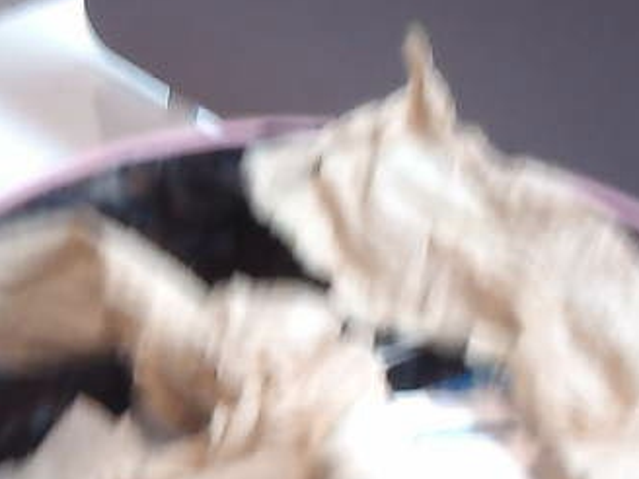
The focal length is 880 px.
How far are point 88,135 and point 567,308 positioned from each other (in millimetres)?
537

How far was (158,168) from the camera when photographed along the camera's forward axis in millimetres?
227

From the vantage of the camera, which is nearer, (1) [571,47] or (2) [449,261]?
(2) [449,261]

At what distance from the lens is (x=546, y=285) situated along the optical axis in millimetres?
200

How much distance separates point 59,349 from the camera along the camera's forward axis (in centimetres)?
19.0

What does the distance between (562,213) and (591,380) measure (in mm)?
45

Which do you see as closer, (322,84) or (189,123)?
(322,84)

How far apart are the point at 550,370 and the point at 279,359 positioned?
66mm

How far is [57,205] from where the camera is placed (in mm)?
212

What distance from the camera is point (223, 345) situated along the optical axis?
0.154 m

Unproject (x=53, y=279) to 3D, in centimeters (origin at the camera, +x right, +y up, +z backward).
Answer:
(-5.5, -0.8, -18.1)

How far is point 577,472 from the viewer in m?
0.166

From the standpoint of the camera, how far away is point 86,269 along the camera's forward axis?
179mm

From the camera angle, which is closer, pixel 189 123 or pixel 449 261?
pixel 449 261

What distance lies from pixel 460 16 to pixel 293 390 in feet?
1.272

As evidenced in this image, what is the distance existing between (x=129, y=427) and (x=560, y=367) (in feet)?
0.312

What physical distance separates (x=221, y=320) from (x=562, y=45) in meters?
0.358

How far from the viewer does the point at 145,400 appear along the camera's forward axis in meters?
0.167

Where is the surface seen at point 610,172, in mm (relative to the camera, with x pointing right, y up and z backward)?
(155, 35, -484)

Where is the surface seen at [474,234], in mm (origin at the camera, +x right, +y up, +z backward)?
(36, 1, -211)

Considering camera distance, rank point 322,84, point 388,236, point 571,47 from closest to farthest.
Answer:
point 388,236
point 571,47
point 322,84

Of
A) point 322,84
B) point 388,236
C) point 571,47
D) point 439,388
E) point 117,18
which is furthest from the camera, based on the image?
point 117,18

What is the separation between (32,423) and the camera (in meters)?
0.198
